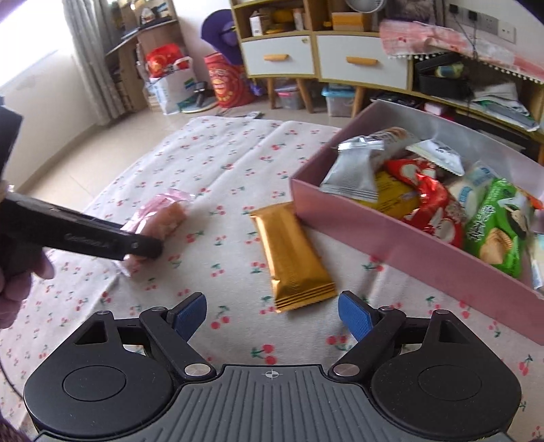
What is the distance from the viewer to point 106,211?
28.4 centimetres

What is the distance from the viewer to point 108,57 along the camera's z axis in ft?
4.823

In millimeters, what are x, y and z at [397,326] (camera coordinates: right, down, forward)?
(42, 31, 75)

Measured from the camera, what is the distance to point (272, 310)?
0.163 metres

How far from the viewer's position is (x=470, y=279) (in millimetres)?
122

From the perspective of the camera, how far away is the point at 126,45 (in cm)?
133.0

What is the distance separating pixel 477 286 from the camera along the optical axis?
0.393ft

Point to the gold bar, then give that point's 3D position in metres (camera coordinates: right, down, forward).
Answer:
(292, 255), at (0.013, 0.014, 0.173)

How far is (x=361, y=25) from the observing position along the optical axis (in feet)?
2.078

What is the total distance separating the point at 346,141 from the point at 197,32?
1729 millimetres

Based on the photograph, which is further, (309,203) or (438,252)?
(309,203)

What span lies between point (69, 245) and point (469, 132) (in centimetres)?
37.1

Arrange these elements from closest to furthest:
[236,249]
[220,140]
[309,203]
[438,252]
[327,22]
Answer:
[438,252] → [309,203] → [236,249] → [220,140] → [327,22]

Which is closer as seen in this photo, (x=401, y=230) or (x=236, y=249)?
(x=401, y=230)

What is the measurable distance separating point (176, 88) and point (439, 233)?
68.28 inches

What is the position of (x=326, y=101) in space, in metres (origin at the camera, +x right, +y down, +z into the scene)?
(0.253, -0.636, 1.073)

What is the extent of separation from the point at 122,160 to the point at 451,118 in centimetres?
160.0

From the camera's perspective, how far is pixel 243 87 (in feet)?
4.037

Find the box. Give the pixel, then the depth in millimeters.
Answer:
(384, 234), 152 millimeters
